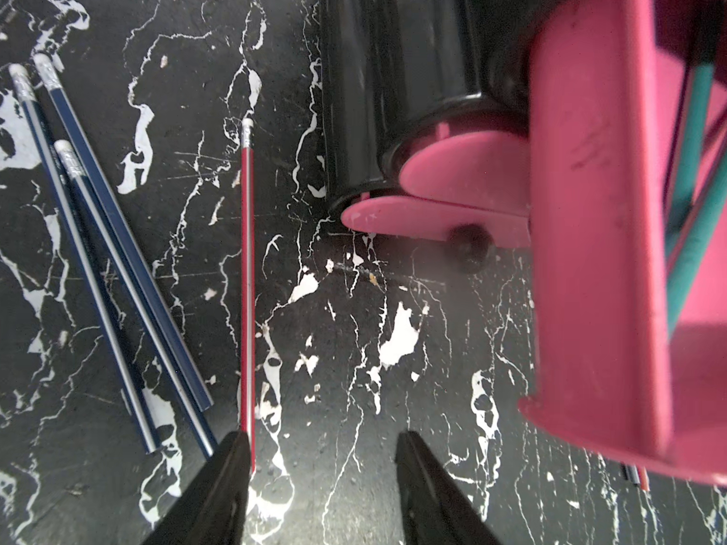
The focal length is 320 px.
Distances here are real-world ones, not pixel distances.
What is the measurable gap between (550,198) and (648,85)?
2.6cm

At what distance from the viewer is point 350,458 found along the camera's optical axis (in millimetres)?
188

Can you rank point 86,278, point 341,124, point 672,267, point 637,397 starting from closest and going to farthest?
point 637,397
point 672,267
point 86,278
point 341,124

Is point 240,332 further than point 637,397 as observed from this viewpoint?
Yes

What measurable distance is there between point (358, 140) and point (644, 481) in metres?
0.373

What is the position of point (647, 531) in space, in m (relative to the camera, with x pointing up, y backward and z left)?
(-0.206, -0.305, -0.238)

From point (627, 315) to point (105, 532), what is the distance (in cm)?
19.9

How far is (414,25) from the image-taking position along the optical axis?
0.406 feet

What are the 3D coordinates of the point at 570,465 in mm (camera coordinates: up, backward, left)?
(-143, -275, -161)

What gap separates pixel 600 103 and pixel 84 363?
20.4 cm

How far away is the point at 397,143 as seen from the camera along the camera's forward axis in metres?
0.129

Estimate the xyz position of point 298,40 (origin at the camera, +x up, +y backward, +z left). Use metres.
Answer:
(0.159, -0.227, 0.049)

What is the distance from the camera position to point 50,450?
0.123 m

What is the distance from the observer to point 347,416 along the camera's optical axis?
0.191m

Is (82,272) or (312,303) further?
(312,303)

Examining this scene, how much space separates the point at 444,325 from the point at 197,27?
0.250 metres

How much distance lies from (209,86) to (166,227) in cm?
9.1

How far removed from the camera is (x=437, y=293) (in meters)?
0.243

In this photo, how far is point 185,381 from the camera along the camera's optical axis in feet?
0.487

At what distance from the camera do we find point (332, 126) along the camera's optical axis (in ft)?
0.613

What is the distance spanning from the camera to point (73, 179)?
139mm

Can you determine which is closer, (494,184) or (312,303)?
(494,184)

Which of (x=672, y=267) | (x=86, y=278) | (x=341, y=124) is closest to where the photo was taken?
(x=672, y=267)
